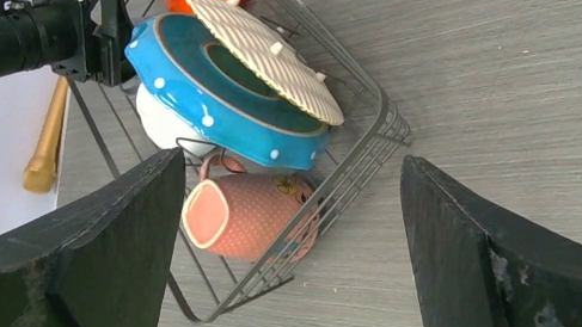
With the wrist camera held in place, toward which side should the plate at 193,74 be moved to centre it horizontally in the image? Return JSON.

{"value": "right"}

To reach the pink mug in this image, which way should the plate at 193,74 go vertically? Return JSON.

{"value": "down"}

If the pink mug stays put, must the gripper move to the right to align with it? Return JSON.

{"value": false}

